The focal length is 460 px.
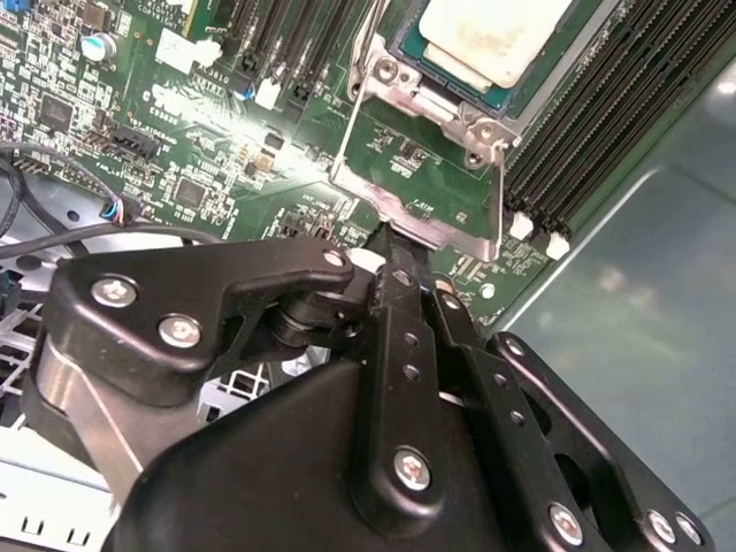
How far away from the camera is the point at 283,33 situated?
0.164 meters

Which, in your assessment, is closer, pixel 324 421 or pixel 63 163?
pixel 324 421

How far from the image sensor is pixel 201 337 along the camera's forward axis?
0.071 m

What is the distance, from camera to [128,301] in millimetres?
69

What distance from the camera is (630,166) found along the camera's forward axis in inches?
7.61

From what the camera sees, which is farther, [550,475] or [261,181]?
[261,181]

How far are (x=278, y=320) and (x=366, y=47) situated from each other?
113 mm

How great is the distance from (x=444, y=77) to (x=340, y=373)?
131mm

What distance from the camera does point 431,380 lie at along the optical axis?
0.084 m

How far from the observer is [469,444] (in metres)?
0.082

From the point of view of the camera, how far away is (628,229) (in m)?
0.187

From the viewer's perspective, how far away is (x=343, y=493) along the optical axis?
2.40 inches

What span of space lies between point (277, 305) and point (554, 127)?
0.458 ft

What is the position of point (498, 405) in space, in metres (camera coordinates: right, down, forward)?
(0.025, 0.025, 0.086)

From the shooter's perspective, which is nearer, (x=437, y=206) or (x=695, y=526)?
(x=695, y=526)

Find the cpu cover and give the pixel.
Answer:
(443,229)

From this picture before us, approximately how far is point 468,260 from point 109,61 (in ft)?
0.562

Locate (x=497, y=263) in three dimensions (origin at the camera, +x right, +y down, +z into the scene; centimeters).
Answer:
(6.4, -0.5, 22.1)
